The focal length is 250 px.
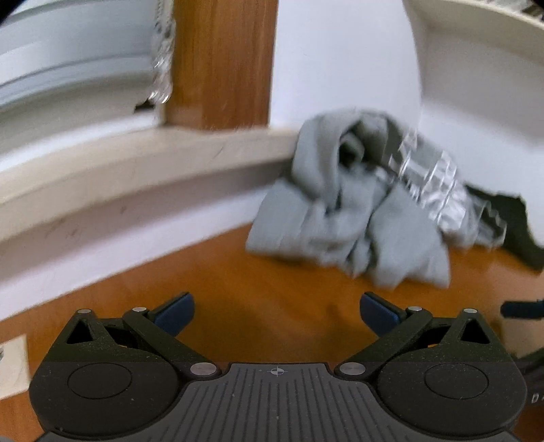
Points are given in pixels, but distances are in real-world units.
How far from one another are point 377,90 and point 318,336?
0.415 meters

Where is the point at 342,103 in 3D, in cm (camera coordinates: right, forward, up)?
(9.3, 33.7, 18.6)

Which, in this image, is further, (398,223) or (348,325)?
(398,223)

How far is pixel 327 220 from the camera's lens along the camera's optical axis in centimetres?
24.9

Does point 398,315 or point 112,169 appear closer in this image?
point 398,315

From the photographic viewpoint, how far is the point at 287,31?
0.220m

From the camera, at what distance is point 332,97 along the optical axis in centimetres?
31.6

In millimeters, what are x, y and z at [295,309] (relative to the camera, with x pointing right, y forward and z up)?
(13, 205, -67)

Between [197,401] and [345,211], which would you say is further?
[345,211]

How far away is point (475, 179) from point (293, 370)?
0.708 meters

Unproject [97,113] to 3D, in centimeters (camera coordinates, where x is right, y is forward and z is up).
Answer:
(-18.0, 18.4, 11.4)

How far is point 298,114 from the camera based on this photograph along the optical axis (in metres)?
0.289

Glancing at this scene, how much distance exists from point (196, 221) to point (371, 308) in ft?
0.701

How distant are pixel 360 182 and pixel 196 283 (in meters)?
0.202

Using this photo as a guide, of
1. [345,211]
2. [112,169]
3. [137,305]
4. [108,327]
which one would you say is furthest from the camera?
[345,211]

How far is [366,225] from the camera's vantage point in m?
0.260

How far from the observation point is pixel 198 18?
139 millimetres

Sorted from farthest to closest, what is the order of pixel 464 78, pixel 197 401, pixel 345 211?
1. pixel 464 78
2. pixel 345 211
3. pixel 197 401

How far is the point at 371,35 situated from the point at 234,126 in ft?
1.002

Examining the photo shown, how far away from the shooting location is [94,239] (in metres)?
0.196

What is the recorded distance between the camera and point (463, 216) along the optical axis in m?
0.304

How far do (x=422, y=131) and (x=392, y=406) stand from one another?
27.69 inches

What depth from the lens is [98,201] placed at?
6.06 inches
